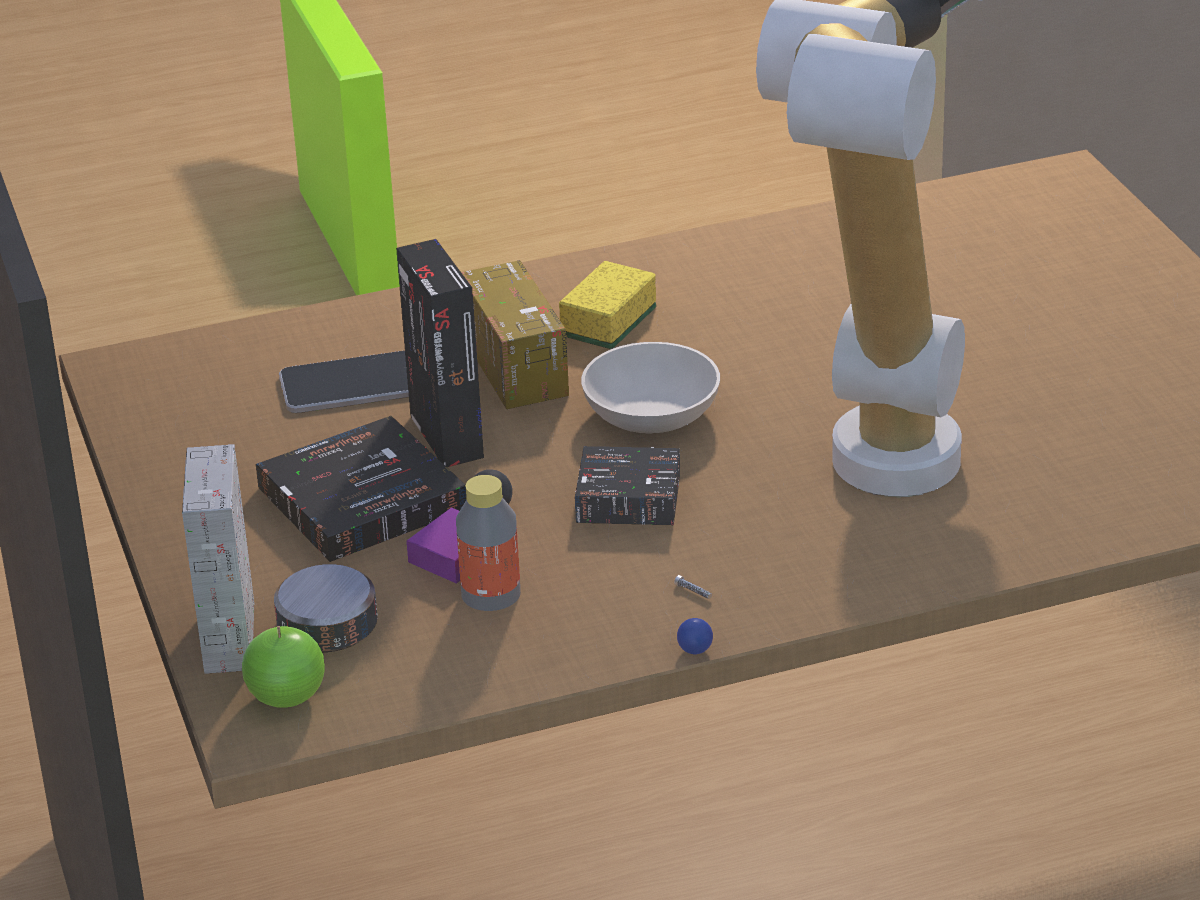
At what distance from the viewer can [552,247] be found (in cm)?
421.7

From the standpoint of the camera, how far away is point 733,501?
8.562ft

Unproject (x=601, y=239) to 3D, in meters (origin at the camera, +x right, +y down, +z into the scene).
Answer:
(0.002, -0.304, 4.231)

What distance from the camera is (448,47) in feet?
15.665

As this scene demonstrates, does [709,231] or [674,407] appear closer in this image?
[674,407]

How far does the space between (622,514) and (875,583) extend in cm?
23.6

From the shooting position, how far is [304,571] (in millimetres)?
2484

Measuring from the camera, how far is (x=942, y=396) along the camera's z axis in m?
2.563

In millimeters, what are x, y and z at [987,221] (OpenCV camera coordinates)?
(398, -235, 3013)

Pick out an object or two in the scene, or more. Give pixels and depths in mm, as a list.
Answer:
- bolt [692,587]: 2494 mm
- box [518,336]: 2713 mm

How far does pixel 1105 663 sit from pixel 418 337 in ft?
3.600

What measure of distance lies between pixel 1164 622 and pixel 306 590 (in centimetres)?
133.1

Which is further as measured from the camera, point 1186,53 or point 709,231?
point 1186,53

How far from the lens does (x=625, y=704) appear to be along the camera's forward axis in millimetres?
2412

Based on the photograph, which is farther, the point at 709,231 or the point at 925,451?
the point at 709,231

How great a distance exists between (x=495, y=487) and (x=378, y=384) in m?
0.369

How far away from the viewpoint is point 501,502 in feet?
8.040

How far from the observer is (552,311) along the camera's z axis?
2748 mm
